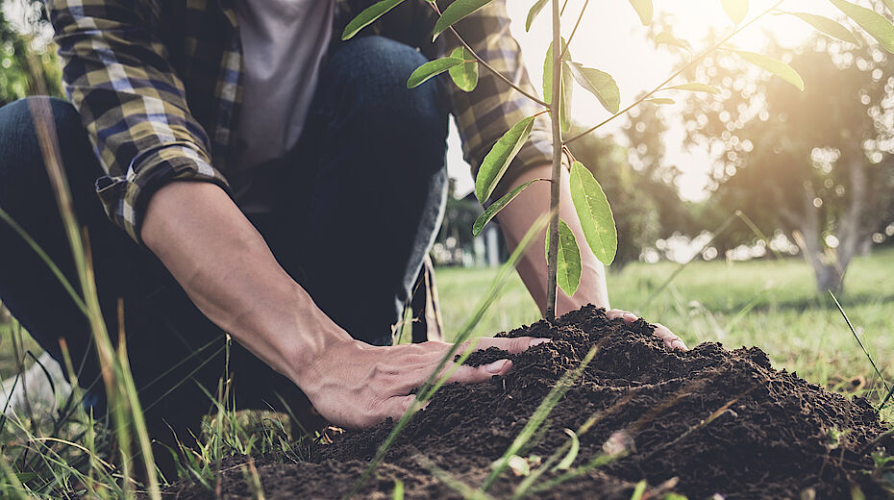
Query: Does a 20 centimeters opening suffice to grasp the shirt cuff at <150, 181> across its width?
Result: Yes
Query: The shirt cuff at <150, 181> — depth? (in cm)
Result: Approx. 66.4 centimeters
